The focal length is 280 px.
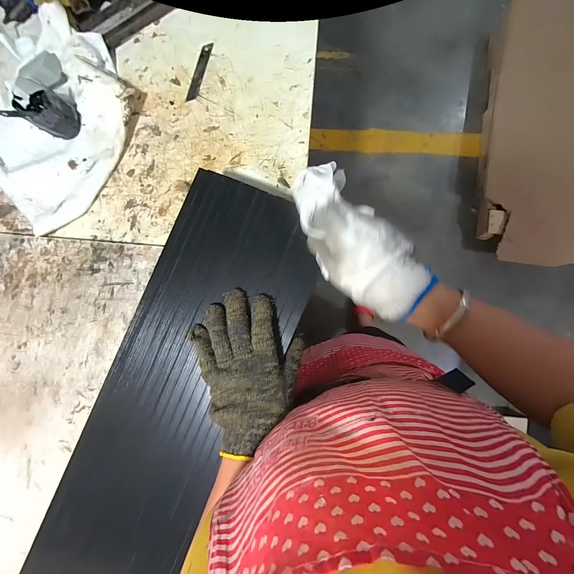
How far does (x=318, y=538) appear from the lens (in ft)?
0.417

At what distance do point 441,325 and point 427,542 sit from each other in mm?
189

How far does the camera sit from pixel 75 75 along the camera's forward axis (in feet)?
1.385

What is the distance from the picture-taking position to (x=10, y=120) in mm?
443

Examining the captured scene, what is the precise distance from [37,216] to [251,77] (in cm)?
40.0

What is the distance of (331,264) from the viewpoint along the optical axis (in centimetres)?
29.7

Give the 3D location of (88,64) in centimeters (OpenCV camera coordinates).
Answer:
(-29.6, -33.2, 41.7)

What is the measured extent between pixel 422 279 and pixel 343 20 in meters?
1.897

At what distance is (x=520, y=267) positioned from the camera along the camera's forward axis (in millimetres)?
1317

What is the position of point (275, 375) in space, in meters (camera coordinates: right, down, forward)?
(-0.012, 0.097, 0.305)

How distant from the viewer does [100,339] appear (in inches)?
16.44

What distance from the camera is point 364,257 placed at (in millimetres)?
276

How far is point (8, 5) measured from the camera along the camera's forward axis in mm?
464

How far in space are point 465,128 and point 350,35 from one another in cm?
83.0

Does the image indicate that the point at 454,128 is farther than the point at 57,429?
Yes

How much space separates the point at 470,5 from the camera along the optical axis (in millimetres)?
1301

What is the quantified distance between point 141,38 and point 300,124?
0.310 m

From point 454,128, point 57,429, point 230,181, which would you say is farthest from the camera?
point 454,128

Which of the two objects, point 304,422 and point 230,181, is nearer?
point 304,422

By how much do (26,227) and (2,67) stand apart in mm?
290

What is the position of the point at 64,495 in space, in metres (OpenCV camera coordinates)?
(-0.280, 0.262, 0.352)

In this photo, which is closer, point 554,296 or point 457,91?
point 554,296

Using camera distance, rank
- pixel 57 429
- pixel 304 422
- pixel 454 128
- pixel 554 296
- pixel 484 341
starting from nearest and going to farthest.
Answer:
pixel 304 422, pixel 484 341, pixel 57 429, pixel 554 296, pixel 454 128
